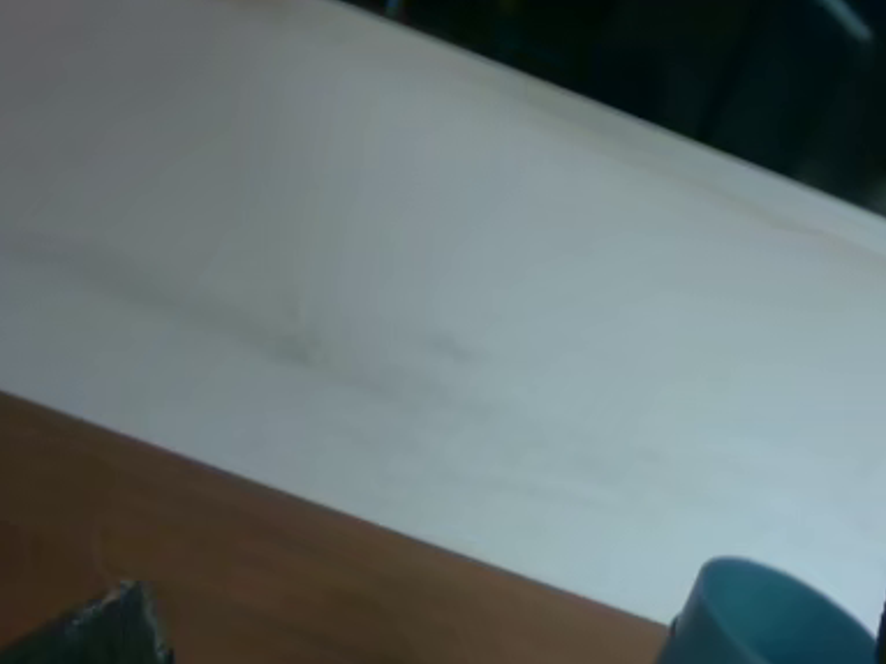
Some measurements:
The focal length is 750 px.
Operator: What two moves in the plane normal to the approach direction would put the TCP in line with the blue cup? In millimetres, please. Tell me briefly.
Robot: 126 mm right and 199 mm down, roughly.
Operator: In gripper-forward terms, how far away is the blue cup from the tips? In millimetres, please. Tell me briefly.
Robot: 169 mm or so.
